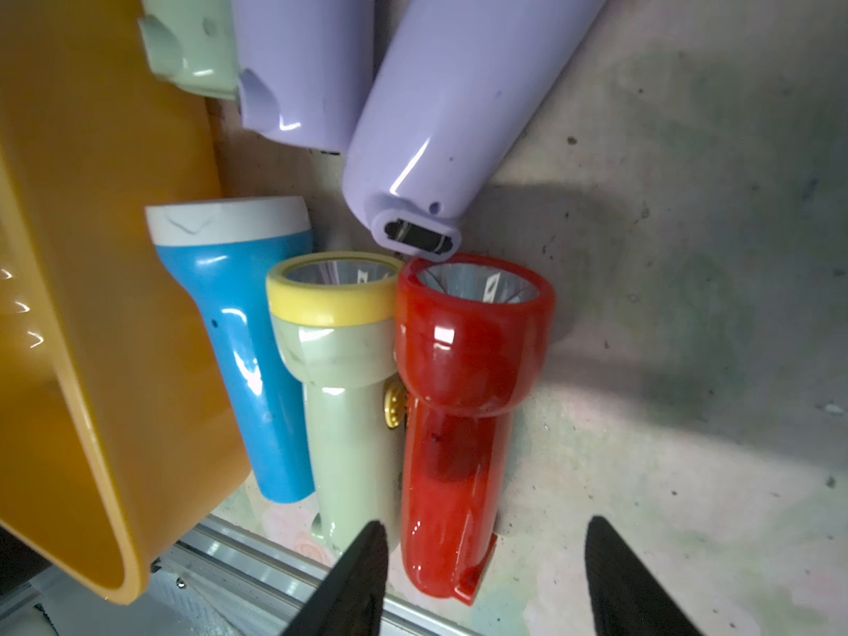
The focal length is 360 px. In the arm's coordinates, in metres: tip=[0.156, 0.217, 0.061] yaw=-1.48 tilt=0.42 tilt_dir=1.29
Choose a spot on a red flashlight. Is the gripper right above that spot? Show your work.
Red flashlight: pixel (474, 314)
Spot straight below the gripper: (529, 428)
Error right in the picture: about -0.004 m
Error up in the picture: about 0.055 m
Picture right, in the arm's axes = (cos(yaw), sin(yaw)) = (cos(-1.48), sin(-1.48)) = (0.091, -0.996)
Picture up, in the arm's axes = (-sin(yaw), cos(yaw)) = (0.996, 0.091)
Move = error right * picture right + error up * picture up = -0.004 * (0.091, -0.996) + 0.055 * (0.996, 0.091) = (0.054, 0.009) m
New position = tip + move = (0.156, 0.217) + (0.054, 0.009) = (0.210, 0.226) m
Length of the move = sqrt(0.054^2 + 0.009^2) = 0.055 m
Lined up (within 0.02 m)? 0.055 >= 0.02, so no
